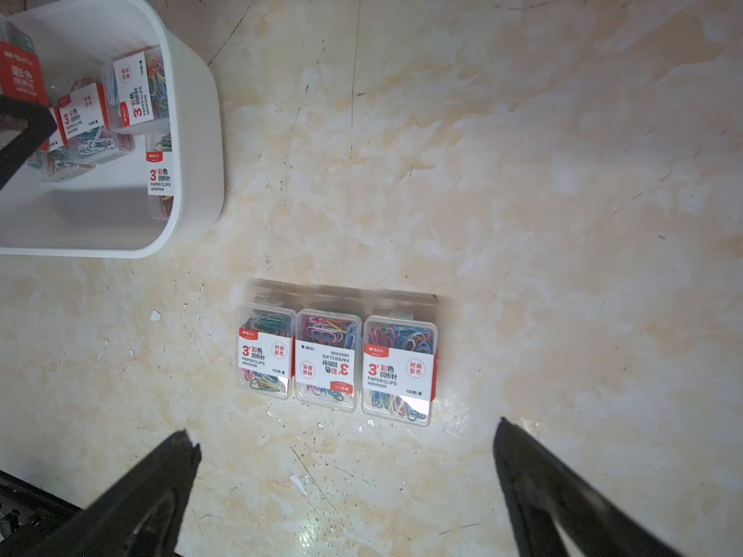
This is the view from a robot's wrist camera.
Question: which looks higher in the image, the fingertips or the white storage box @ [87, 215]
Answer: The white storage box @ [87, 215].

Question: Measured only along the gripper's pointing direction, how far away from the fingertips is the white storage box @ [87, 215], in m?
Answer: Approx. 0.242 metres.

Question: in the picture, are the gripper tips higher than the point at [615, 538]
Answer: Yes.

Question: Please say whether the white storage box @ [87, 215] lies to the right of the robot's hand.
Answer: no

